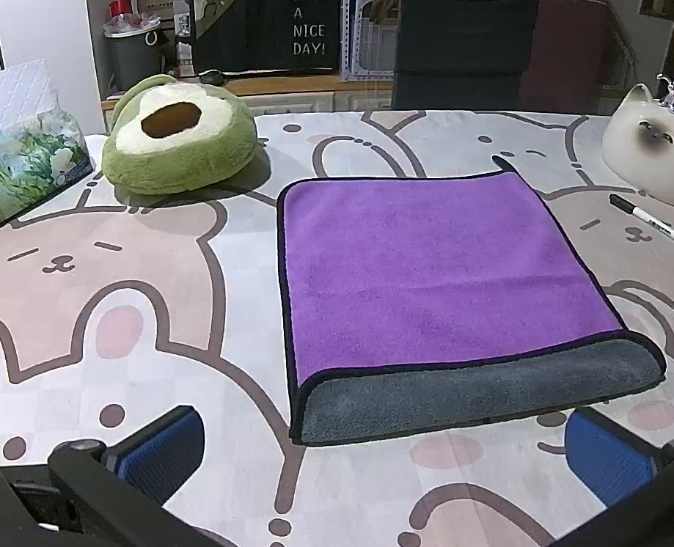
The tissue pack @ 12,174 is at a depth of fifty-five centimetres.
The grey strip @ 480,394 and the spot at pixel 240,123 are thirty-seven centimetres apart.
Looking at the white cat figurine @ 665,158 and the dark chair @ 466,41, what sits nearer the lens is the white cat figurine.
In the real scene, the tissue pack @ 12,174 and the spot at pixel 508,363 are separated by fifty-six centimetres, point to point.
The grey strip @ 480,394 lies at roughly thirty-seven centimetres from the camera.
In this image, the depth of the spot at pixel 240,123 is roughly fifty-seven centimetres.
